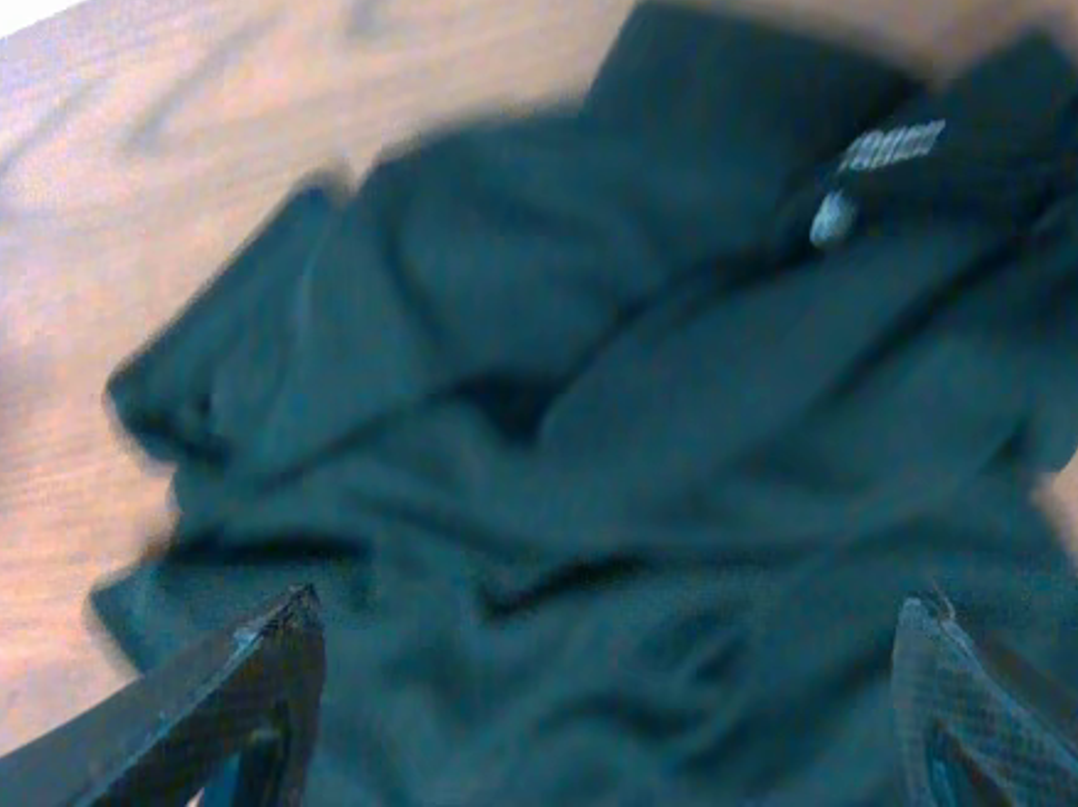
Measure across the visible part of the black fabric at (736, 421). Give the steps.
Actual size ≈ 40.7 cm
Opposite edges: (120, 372), (1074, 449)
Size in pixels = √((1074 - 120)² + (449 - 372)²) = 957 px
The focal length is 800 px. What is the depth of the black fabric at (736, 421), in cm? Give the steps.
Distance = focal length × actual size / size in pixels = 800 × 40.7 / 957 = 34.0 cm
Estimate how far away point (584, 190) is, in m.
0.325
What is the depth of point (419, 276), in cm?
33.3
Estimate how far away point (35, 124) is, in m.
0.436
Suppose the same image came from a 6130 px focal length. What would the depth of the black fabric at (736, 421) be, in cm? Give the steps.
Distance = focal length × actual size / size in pixels = 6130 × 40.7 / 957 = 260.7 cm
